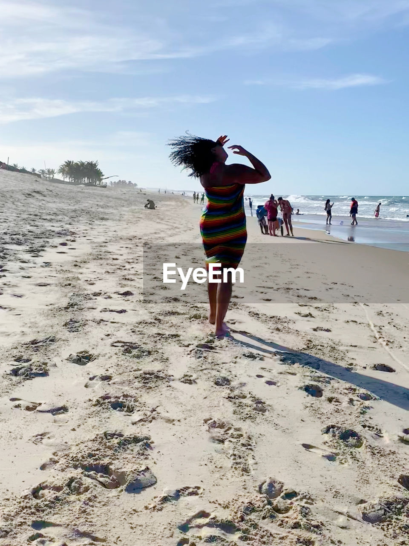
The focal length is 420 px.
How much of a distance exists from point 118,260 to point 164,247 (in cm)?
226

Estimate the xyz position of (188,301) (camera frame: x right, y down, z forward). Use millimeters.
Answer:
(-200, 345, 5121)

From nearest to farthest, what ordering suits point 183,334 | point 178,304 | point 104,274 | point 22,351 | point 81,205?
point 22,351 < point 183,334 < point 178,304 < point 104,274 < point 81,205

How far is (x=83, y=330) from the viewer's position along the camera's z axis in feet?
12.2

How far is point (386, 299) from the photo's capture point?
584 cm

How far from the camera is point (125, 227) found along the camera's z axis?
12922 mm

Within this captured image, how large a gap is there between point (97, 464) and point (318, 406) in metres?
1.42

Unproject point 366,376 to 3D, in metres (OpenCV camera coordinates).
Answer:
(1.21, 0.78, 3.16)

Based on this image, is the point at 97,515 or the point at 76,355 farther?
the point at 76,355

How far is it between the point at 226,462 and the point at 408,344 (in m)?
2.58

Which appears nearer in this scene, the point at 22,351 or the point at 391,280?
the point at 22,351

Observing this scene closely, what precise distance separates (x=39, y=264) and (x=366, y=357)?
4.65m

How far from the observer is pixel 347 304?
5328 millimetres

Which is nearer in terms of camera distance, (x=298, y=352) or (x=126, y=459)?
(x=126, y=459)

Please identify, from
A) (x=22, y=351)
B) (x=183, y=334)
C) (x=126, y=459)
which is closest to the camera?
(x=126, y=459)

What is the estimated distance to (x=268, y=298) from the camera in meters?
5.37

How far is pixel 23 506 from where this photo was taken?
5.53ft

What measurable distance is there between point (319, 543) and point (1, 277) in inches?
186

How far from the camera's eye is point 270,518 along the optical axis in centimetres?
174

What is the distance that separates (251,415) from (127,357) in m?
1.14

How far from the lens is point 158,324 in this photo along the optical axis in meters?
4.12

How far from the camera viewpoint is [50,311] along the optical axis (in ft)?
13.6

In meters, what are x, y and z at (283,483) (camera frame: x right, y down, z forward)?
(0.37, 0.97, 1.95)
